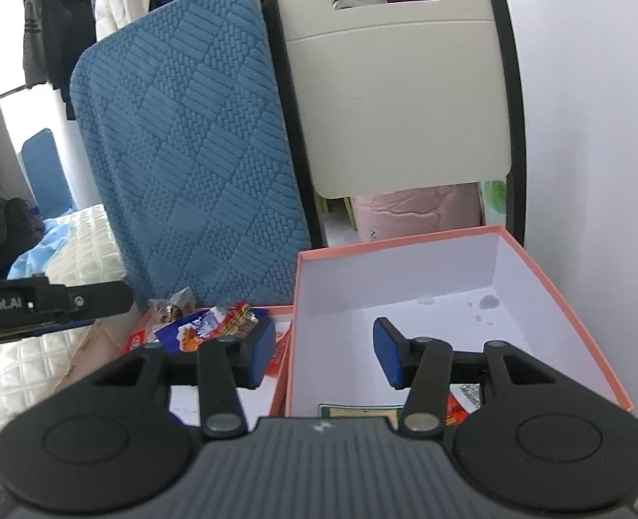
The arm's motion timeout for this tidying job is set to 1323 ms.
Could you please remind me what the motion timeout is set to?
1323 ms
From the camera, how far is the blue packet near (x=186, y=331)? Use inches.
19.3 inches
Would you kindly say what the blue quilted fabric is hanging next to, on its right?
The cream-coloured chair back
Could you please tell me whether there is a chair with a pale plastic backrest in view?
Yes, there is.
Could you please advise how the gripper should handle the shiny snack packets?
Grip them gently by an edge so the contents aren't crushed.
